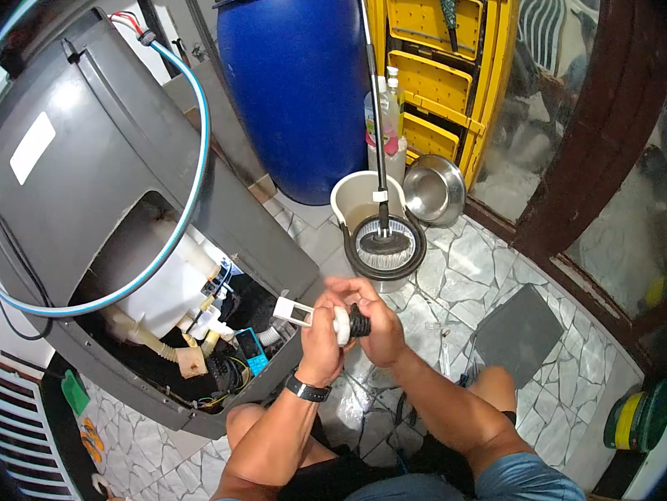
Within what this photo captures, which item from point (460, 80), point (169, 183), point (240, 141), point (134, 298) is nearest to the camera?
point (169, 183)

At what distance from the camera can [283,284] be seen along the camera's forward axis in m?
0.463

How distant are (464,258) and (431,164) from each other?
1.311 feet

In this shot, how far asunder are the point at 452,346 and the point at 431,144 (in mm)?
761

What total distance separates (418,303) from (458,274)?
0.202 meters

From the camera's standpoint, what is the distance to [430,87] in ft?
2.328

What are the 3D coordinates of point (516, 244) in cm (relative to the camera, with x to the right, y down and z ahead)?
(79.7, -2.4, 92.5)

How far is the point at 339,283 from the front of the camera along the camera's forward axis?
0.369m

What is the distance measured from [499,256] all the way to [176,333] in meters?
1.183

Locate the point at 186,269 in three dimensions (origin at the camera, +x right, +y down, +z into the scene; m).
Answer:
(-0.293, 0.039, 0.457)

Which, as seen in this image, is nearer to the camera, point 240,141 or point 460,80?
point 460,80

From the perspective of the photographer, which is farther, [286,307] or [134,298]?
[134,298]

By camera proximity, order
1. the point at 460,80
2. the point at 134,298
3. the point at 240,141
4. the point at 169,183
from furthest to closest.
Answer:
the point at 240,141
the point at 460,80
the point at 134,298
the point at 169,183

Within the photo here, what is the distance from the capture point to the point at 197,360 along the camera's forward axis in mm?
482

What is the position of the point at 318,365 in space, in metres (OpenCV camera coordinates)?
(-0.019, 0.150, 0.314)

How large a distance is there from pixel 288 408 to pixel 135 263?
0.379 meters

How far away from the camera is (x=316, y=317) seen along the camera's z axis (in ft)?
1.072

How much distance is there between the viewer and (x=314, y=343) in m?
0.318

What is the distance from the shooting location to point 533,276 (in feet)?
2.843

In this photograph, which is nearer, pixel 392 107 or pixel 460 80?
pixel 460 80

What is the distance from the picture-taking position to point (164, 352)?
44.3 cm

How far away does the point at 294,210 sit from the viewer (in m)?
1.191

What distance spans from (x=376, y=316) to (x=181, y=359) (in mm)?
436
